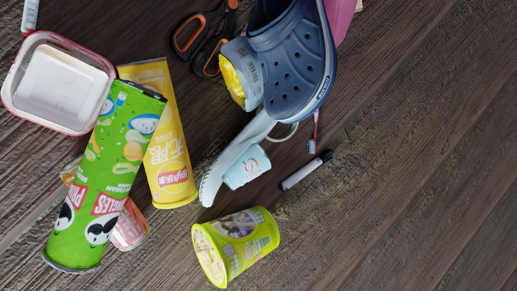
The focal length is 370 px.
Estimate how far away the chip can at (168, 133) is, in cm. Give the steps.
Opposite edges: (140, 61), (176, 208)
Physical span parallel to the image plane ≈ 22.1 cm
Apparent span = √((176 - 140)² + (208 - 61)²) = 151 px
Distance from the camera = focal length × physical span / apparent span = 370 × 22.1 / 151 = 54.2 cm
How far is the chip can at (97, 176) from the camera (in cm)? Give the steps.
Opposite edges: (142, 86), (65, 271)
Physical span parallel to the image plane ≈ 25.0 cm
Apparent span = √((142 - 65)² + (271 - 86)²) = 200 px
Distance from the camera = focal length × physical span / apparent span = 370 × 25.0 / 200 = 46.2 cm
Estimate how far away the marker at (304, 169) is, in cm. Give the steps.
Opposite edges: (280, 189), (333, 151)
Physical span parallel to the image plane ≈ 12.6 cm
Apparent span = √((333 - 280)² + (189 - 151)²) = 65 px
Distance from the camera = focal length × physical span / apparent span = 370 × 12.6 / 65 = 71.7 cm
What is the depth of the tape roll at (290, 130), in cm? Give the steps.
Opposite edges: (255, 112), (295, 132)
Physical span parallel to the image plane ≈ 7.9 cm
Apparent span = √((295 - 255)² + (132 - 112)²) = 45 px
Distance from the camera = focal length × physical span / apparent span = 370 × 7.9 / 45 = 65.0 cm
